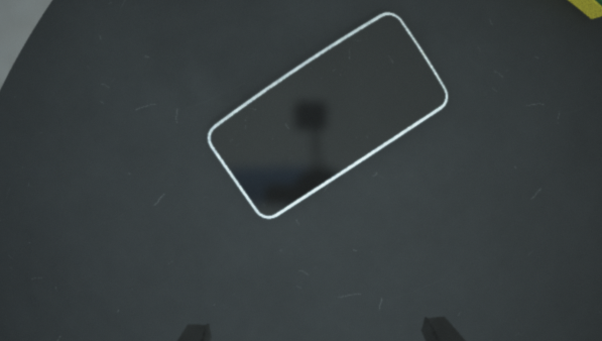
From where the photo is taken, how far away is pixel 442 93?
0.702 ft

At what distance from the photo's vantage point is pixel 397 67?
212 millimetres

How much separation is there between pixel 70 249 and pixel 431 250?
28.7cm

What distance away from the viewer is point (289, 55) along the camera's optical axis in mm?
221

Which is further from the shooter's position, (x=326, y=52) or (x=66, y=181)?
(x=66, y=181)

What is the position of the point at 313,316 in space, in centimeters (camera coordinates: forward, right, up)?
(24.8, 1.0, -10.8)

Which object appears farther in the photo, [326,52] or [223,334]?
[223,334]

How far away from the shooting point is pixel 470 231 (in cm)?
23.5

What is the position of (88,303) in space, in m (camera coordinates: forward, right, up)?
(0.254, -0.185, -0.113)

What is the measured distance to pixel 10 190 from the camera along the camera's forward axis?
0.241m

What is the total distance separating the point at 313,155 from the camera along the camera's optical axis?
0.222 metres

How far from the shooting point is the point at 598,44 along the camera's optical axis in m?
0.209

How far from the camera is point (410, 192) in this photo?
0.232 m

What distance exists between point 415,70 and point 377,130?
0.154 feet

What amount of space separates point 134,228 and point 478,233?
0.255m

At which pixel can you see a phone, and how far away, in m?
(328, 115), 0.218 m

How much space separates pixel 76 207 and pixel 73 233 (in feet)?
0.078
